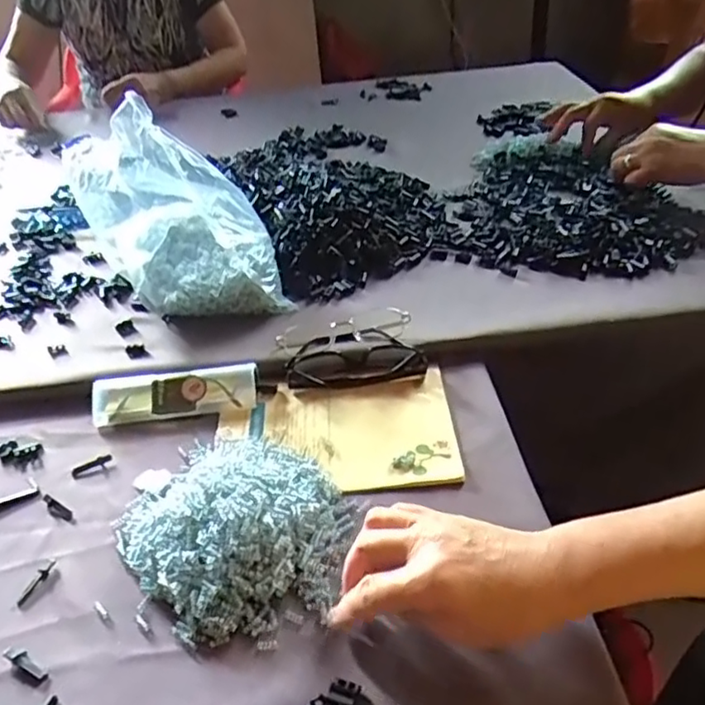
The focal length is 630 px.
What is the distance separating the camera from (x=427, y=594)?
36.3 cm

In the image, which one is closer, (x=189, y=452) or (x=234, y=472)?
(x=234, y=472)

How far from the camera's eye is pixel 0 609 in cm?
46.2

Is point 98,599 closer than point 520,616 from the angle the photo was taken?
No

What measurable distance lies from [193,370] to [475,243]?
1.194ft

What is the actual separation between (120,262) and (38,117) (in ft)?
2.60

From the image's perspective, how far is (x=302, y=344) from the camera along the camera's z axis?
646mm

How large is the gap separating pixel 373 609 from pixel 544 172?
69.2 centimetres

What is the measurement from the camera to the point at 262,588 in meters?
0.44

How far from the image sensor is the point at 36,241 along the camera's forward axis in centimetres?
89.0

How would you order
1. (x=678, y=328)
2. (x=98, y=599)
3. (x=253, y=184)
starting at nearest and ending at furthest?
(x=98, y=599)
(x=678, y=328)
(x=253, y=184)

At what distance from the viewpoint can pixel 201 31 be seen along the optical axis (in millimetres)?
1617

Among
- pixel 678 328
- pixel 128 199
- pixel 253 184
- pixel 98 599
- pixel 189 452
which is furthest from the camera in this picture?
pixel 253 184

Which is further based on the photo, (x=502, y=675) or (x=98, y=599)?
(x=98, y=599)

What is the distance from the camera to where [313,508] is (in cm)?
48.0

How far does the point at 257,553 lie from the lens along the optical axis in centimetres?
44.3

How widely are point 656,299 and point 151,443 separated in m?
0.51

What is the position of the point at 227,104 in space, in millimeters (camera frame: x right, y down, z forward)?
(-263, -522, 1338)

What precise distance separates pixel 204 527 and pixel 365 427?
16.9 centimetres

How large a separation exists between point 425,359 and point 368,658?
285 mm

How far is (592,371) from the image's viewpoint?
0.66 metres

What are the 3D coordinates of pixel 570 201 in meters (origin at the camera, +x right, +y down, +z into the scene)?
(0.279, -0.193, 0.811)

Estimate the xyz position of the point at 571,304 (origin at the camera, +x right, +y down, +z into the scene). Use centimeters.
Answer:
(22.2, -4.8, 64.4)
